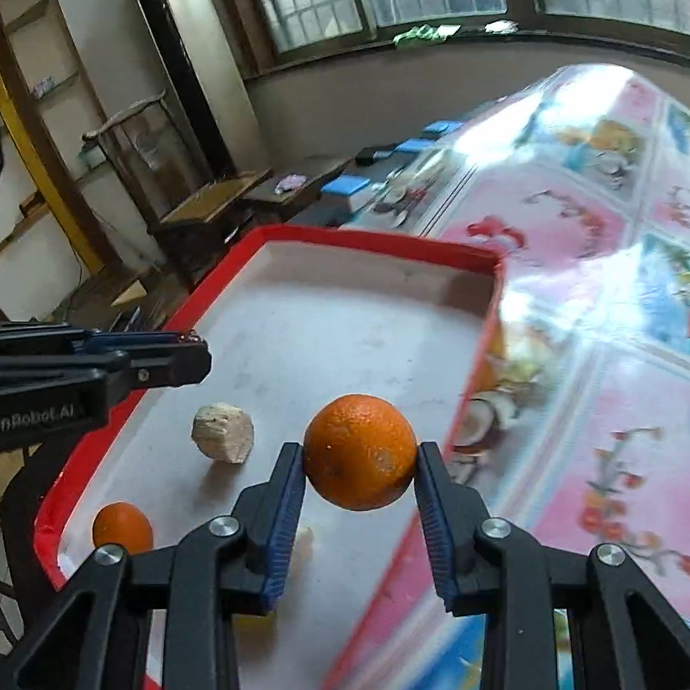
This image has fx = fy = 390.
is the mandarin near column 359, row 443 down or up from the tray near column 306, row 317 in the photo? one word answer down
Does the mandarin exceed the width that fits between gripper fingers opened to 0.05 m? no
Imagine the robot picked up the tray near column 306, row 317 and placed it at the mandarin. Would it have moved the object closer to the camera or farther from the camera? closer
